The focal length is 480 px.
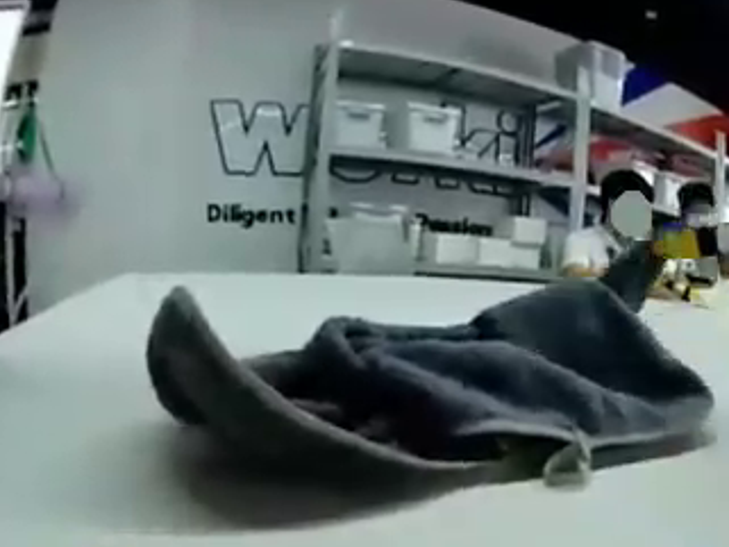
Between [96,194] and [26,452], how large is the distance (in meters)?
2.64

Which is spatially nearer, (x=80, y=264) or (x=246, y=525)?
(x=246, y=525)

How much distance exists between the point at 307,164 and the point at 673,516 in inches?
109.20

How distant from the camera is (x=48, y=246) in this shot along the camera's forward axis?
2343 mm

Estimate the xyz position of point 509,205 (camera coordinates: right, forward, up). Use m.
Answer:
(0.995, 3.203, 0.494)

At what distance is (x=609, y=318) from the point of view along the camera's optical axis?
13.93 inches

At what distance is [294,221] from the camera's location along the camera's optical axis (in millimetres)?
2845

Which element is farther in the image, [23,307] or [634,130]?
[634,130]

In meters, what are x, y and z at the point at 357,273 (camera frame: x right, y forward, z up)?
(-0.025, 1.716, 0.001)

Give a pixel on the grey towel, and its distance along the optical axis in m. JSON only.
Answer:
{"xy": [439, 391], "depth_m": 0.260}

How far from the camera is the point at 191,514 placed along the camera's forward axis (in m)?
0.20

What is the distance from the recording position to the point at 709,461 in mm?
250

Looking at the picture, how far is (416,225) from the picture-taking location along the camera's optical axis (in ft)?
8.59

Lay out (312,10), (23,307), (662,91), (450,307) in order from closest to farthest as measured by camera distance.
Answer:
(450,307) < (23,307) < (312,10) < (662,91)

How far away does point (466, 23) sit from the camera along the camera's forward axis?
299.0 cm

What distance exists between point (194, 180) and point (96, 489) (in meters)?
2.66

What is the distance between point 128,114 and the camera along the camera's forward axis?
2435 mm

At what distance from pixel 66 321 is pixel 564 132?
341.9 cm
